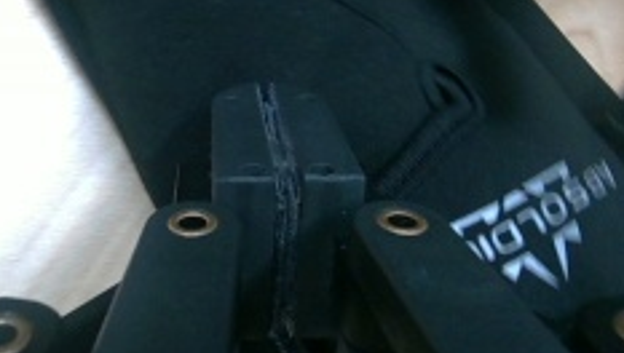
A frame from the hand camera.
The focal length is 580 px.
How much distance lies between the surface at (483, 1) and the surface at (111, 94), point to point?
Options: 0.155 meters | 0.273 meters | 0.088 meters
=> 0.088 meters
The surface at (365, 300) is less than 0.04 meters from camera, true?
Options: Yes | No
=> No
nearer the camera? the surface at (116, 132) or the surface at (483, 1)
Options: the surface at (116, 132) | the surface at (483, 1)
=> the surface at (116, 132)
The surface at (111, 94) and the surface at (617, 89): which of them is farther from the lens?
Options: the surface at (111, 94) | the surface at (617, 89)
=> the surface at (617, 89)
I'm trying to figure out if the surface at (247, 57) or the surface at (459, 12) is closer to the camera. Which?
Options: the surface at (459, 12) | the surface at (247, 57)
=> the surface at (247, 57)
What distance is there between the surface at (459, 12) and the surface at (365, 300)?
Options: 0.021 meters | 0.160 meters | 0.042 meters | 0.082 meters
=> 0.082 meters
